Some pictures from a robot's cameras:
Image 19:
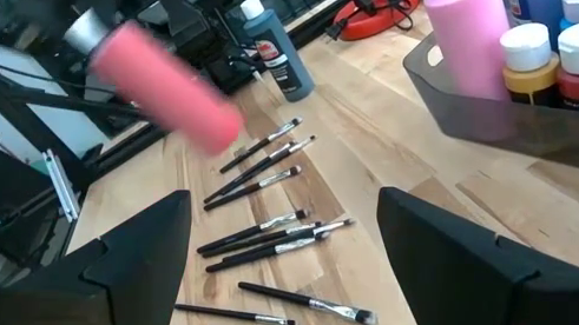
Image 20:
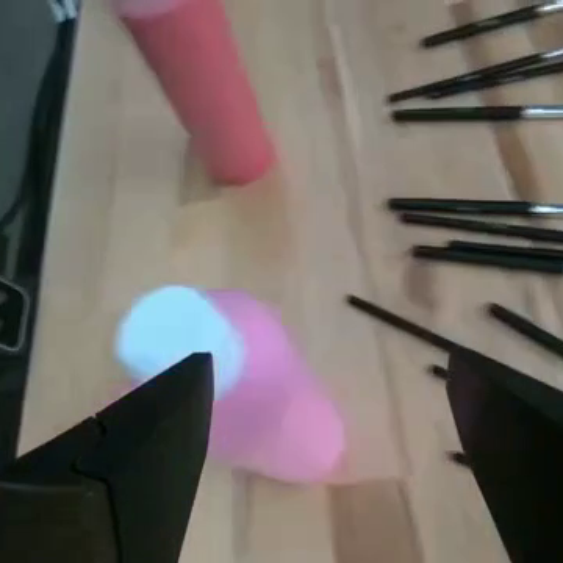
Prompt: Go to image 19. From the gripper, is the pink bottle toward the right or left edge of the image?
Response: right

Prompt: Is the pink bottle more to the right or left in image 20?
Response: left

